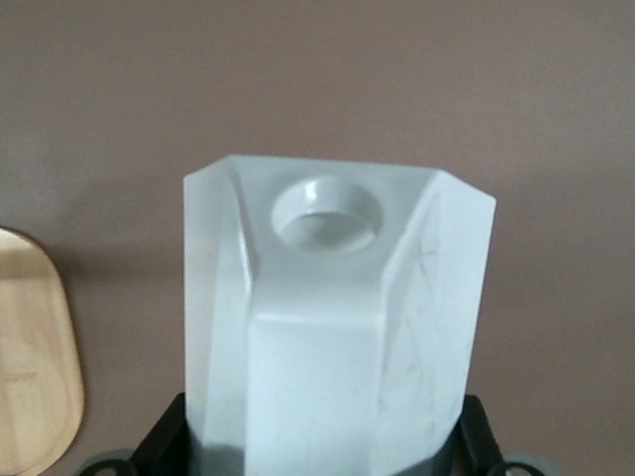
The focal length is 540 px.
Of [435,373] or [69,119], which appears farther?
[69,119]

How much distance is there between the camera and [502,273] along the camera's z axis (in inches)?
20.94

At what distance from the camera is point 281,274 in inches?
3.82

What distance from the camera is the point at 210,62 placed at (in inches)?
18.65

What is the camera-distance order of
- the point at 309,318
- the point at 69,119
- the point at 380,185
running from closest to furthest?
the point at 309,318
the point at 380,185
the point at 69,119

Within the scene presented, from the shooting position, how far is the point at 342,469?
0.101 m

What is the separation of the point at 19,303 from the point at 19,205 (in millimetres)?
80

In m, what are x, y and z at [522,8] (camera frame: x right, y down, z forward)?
(0.207, -0.232, 0.520)

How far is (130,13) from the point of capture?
1.512 ft

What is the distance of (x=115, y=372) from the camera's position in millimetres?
476

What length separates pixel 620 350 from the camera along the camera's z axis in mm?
561

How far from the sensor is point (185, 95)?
472 mm

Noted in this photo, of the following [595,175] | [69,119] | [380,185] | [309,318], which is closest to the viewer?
[309,318]

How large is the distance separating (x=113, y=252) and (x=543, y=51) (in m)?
0.456

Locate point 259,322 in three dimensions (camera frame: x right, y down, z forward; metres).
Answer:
(-0.010, 0.015, 0.094)

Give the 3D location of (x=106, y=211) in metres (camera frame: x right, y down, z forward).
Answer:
(-0.178, -0.023, 0.467)

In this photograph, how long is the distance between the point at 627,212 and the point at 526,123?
0.155 metres

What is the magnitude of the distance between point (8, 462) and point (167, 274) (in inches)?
7.79

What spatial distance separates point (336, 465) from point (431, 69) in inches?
18.45

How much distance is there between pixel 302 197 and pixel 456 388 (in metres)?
0.059

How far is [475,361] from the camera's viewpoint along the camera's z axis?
532mm

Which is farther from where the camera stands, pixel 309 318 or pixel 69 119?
pixel 69 119

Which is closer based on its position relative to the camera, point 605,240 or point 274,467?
point 274,467
